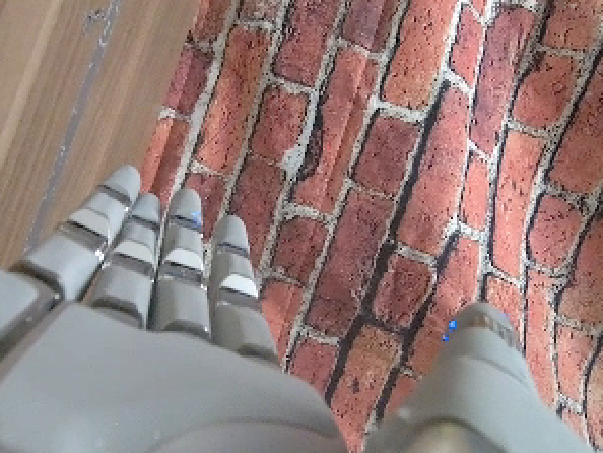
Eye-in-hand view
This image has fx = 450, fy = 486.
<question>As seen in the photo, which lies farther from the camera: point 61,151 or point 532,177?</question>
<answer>point 532,177</answer>
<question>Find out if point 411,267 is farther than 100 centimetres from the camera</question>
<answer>nope</answer>
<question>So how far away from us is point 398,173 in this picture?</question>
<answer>57.8 centimetres</answer>
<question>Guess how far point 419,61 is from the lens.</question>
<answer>57.6 centimetres</answer>
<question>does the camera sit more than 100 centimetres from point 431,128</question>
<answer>nope</answer>
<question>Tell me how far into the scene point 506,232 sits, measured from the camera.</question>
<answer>64.2 centimetres</answer>
